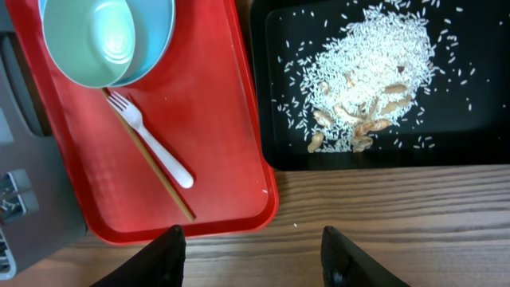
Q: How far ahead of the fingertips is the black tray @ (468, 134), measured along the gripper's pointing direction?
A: 179 mm
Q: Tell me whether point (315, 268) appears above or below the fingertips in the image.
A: Below
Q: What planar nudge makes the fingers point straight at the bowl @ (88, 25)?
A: Left by 214 mm / up by 72 mm
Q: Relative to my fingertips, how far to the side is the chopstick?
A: Left by 107 mm
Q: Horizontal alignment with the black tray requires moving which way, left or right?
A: Right
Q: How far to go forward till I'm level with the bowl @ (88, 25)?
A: 290 mm
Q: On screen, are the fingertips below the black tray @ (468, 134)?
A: Yes
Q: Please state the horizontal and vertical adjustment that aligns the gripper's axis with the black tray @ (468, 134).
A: Right by 226 mm / down by 32 mm
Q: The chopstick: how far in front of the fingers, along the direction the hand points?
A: 221 mm
